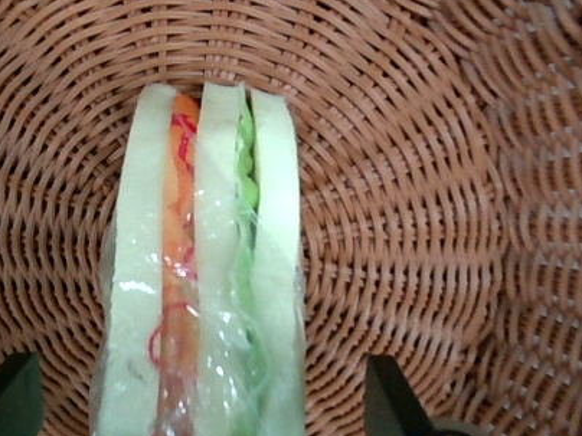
What depth does the camera see the basket located at x=476, y=121 at? Roughly is fine. Don't use digits. Answer: twenty centimetres
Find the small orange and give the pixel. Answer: no small orange in this image
Relative to the camera, is the surface at x=153, y=33 nearer than the surface at x=68, y=348? Answer: yes
